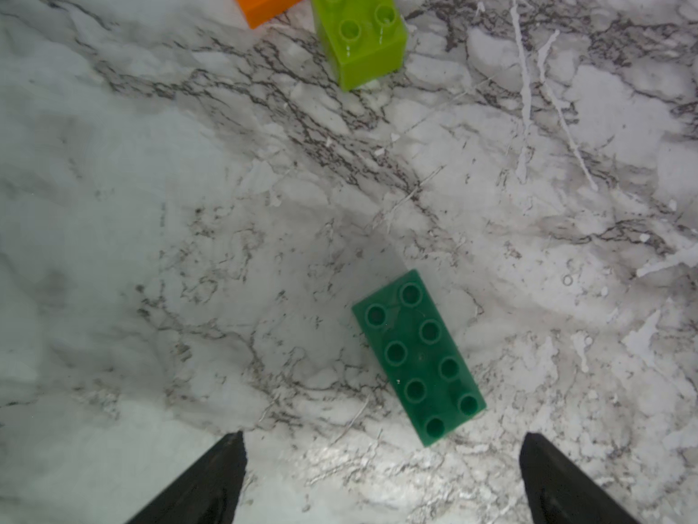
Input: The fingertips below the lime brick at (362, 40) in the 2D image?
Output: Yes.
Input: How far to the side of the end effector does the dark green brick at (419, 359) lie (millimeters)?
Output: My estimate is 17 millimeters right.
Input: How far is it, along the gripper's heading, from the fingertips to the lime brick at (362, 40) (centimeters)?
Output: Around 9 centimeters to go.
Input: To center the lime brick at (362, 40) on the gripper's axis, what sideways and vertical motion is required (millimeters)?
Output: The gripper should go 6 millimeters left and 112 millimeters up.
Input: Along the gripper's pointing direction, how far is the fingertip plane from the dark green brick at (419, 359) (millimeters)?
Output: 35 millimeters in the pointing direction.
